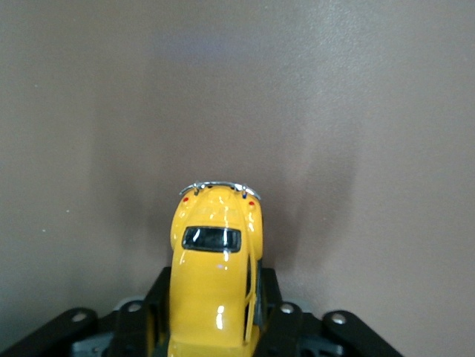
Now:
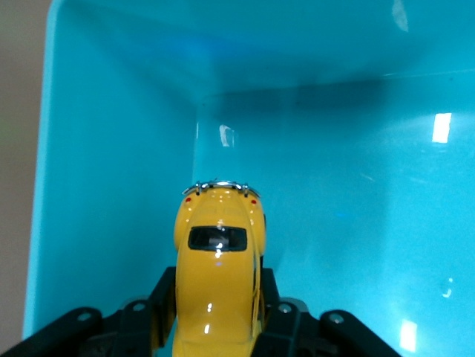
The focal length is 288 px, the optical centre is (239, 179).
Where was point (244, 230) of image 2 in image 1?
moved
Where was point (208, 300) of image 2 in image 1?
moved
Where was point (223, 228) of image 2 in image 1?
moved
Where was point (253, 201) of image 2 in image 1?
moved
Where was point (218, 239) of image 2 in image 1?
moved
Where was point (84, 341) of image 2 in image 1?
on the gripper
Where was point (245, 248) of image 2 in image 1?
moved
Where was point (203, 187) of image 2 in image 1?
moved
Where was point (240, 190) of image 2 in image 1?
moved
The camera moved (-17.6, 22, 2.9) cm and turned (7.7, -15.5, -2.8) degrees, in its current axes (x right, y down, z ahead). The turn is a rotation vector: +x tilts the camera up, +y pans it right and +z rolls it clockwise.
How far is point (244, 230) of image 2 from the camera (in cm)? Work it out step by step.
In image 1: it moved, so can't triangulate
Depth ≈ 13.5 cm
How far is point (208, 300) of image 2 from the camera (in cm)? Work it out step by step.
In image 1: it moved, so can't triangulate
Depth ≈ 12.6 cm
